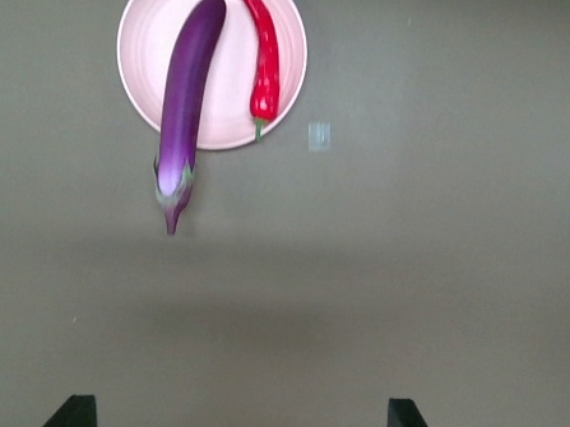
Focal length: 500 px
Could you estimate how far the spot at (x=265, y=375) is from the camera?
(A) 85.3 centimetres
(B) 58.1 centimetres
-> B
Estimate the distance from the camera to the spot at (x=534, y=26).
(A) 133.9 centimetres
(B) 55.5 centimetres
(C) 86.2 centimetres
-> B
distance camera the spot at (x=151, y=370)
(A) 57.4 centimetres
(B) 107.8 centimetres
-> A
